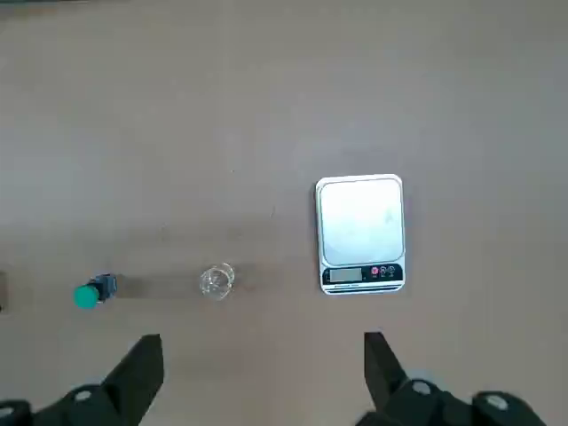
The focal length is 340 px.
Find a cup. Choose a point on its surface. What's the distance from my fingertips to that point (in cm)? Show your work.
Where the fingertips would meet: pixel (266, 334), depth ≈ 15.6 cm
Cup: pixel (216, 280), depth ≈ 61.2 cm
Ahead = object depth - fingertip depth = 61.2 - 15.6 = 45.6 cm
Right of the fingertips ≈ -11.4 cm
Down from the fingertips ≈ 6.4 cm
Straight-line distance = sqrt(ahead^2 + right^2 + down^2) = sqrt(45.6^2 + (-11.4)^2 + 6.4^2) = 47.4 cm
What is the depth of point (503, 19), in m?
0.58
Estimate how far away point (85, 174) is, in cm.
59.6
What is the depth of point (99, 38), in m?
0.58
